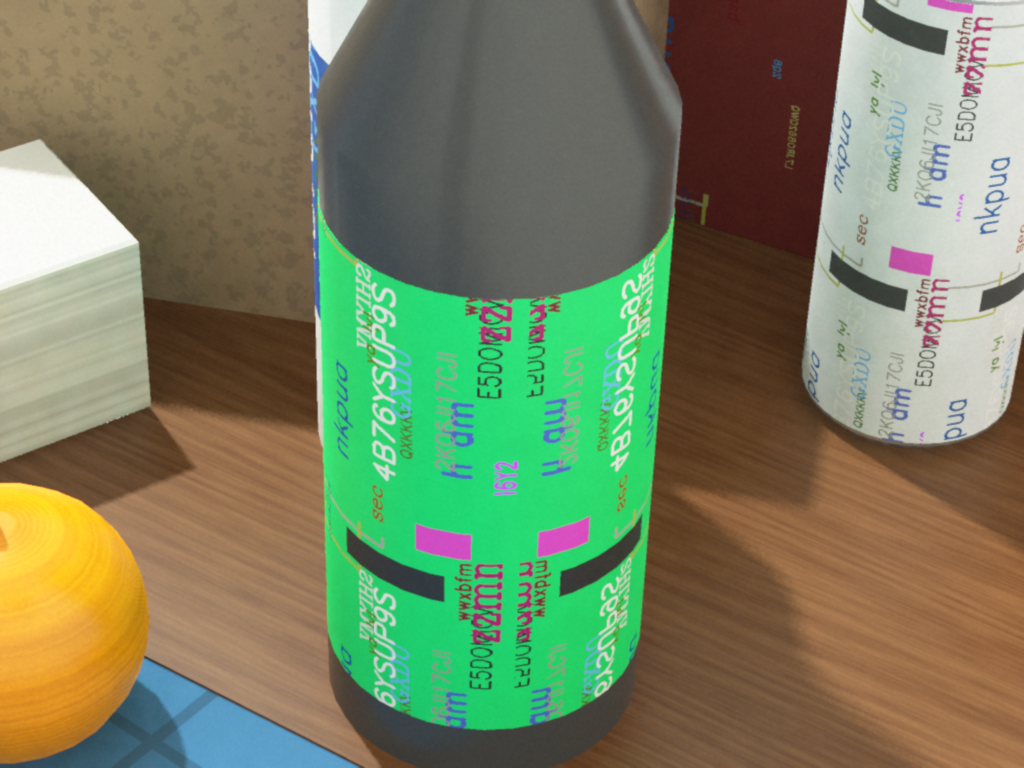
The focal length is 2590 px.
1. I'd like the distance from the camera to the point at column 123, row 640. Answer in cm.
approximately 53.7 centimeters
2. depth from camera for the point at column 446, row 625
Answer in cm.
approximately 52.8 centimeters
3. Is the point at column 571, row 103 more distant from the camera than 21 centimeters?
yes
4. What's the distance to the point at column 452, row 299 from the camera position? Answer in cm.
approximately 47.6 centimeters
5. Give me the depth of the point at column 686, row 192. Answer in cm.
approximately 71.3 centimeters
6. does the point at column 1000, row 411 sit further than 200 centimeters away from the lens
no
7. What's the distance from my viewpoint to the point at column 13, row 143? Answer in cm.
approximately 66.3 centimeters
